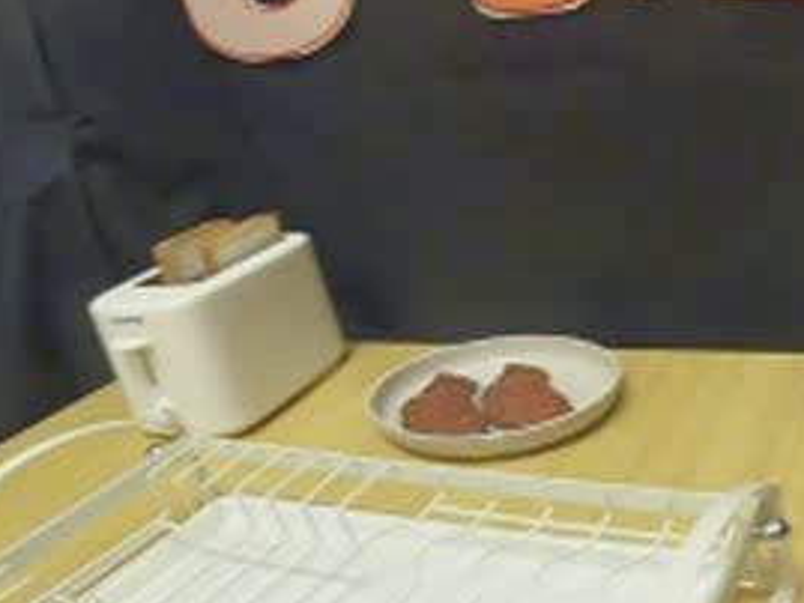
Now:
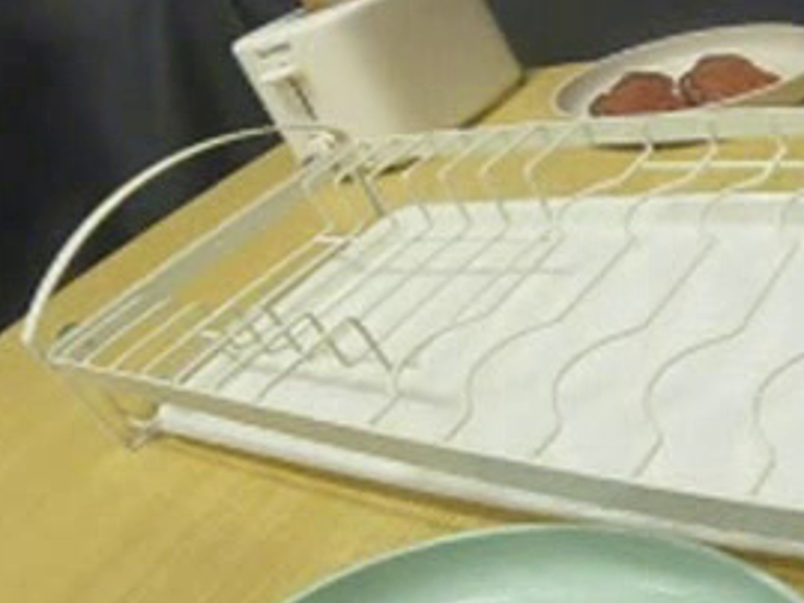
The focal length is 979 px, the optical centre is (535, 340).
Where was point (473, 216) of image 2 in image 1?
[287, 516]
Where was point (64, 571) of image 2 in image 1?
out of view
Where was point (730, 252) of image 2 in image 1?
[515, 566]
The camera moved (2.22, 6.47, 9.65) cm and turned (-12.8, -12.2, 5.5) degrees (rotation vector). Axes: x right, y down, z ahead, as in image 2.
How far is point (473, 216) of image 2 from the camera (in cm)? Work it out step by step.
In image 1: (287, 516)
Lens distortion: too large to triangulate
Depth: about 57.4 cm
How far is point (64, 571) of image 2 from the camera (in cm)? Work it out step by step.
In image 1: out of view, so can't triangulate
Depth: about 41.4 cm
